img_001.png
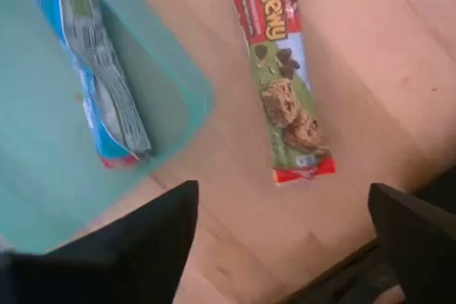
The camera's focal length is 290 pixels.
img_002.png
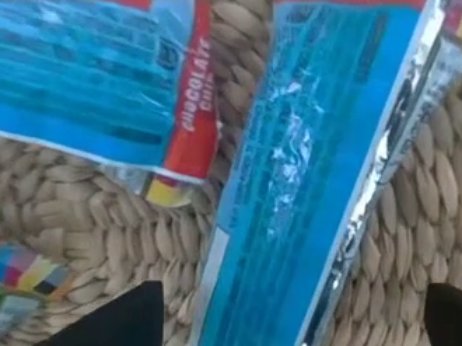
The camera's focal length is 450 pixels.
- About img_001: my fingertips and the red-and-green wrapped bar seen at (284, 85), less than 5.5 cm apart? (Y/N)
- N.
